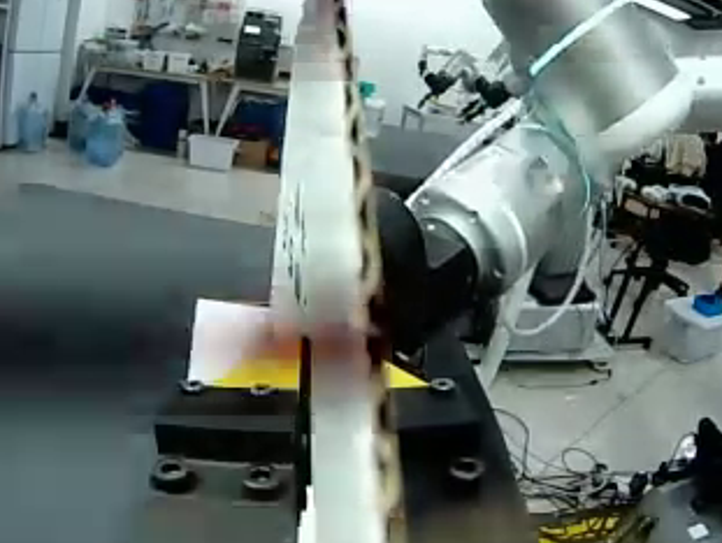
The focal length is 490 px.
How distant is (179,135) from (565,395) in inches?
145.32

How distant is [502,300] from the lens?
5.490ft

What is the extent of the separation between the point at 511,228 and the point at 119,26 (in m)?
5.296

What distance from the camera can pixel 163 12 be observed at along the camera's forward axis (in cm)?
422.2

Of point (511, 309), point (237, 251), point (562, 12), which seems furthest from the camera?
point (511, 309)

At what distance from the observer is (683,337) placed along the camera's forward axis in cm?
210.0

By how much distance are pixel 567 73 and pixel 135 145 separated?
452.8 centimetres

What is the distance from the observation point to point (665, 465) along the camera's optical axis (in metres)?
1.346

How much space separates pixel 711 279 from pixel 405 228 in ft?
14.281

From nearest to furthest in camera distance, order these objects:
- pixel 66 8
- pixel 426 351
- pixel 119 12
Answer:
pixel 426 351 → pixel 66 8 → pixel 119 12

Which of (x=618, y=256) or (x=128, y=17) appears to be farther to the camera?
(x=128, y=17)

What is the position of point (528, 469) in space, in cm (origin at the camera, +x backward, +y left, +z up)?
(-140.5, -52.5, -64.8)

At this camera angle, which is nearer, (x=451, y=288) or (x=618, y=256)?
(x=451, y=288)

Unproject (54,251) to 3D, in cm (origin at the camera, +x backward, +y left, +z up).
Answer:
(-50.8, 36.4, 0.7)

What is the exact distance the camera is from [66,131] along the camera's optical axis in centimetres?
385.0

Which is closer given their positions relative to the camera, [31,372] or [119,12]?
[31,372]

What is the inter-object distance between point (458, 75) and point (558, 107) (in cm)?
192.7

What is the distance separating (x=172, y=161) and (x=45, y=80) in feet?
4.684

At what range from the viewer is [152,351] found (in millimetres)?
398

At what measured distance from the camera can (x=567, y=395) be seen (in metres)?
1.808

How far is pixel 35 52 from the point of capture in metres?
3.159

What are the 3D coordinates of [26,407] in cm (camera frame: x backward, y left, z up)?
(-28.8, 23.4, -11.3)

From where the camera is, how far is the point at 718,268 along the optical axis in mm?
3782
